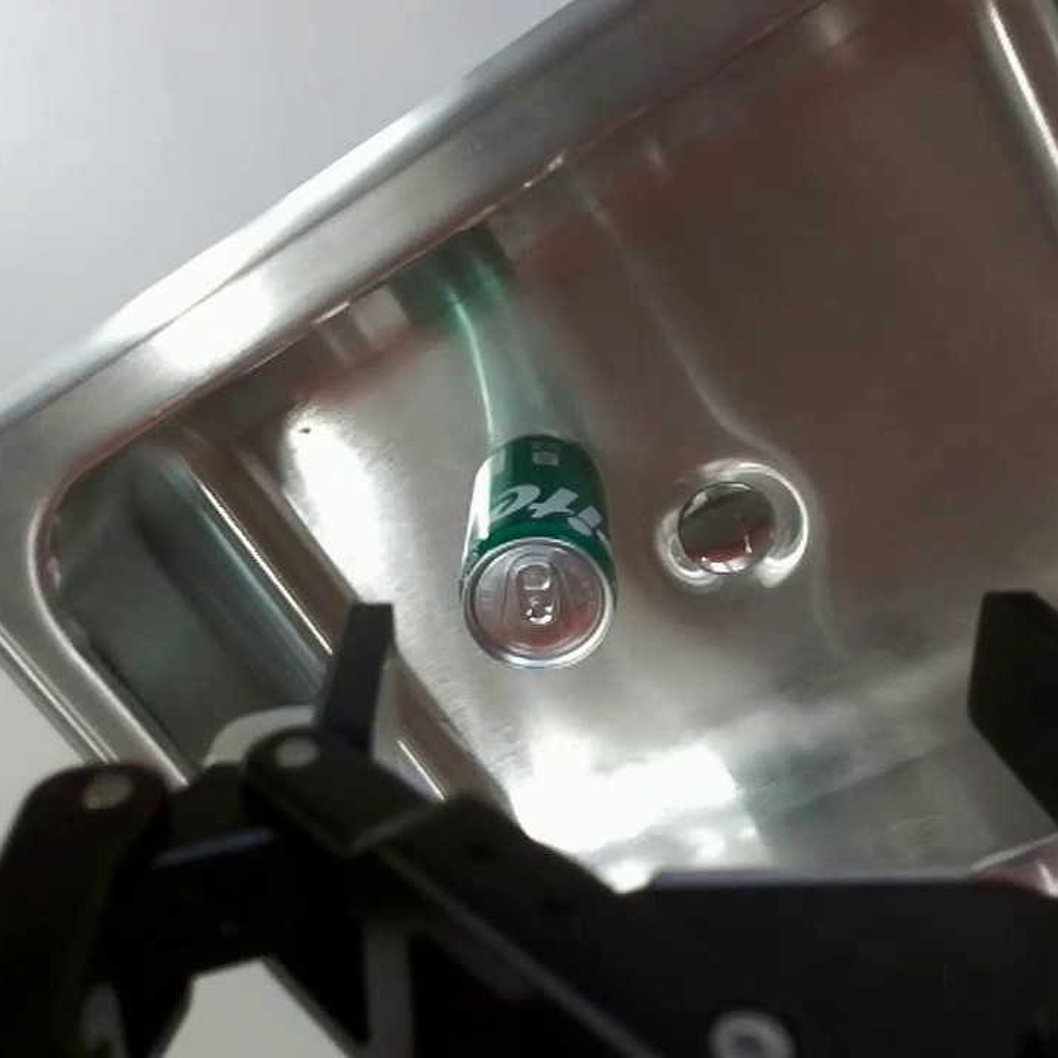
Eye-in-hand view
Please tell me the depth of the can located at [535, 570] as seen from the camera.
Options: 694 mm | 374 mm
374 mm
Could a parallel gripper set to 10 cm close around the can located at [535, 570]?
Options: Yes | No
Yes
